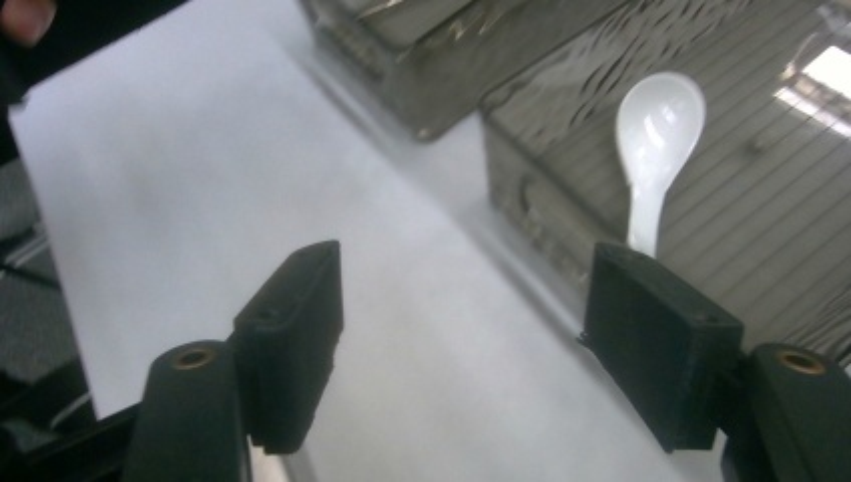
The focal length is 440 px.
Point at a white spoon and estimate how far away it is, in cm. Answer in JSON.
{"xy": [663, 105], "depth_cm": 23.5}
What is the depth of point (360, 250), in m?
0.257
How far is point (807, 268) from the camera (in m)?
0.207
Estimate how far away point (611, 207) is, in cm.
23.8
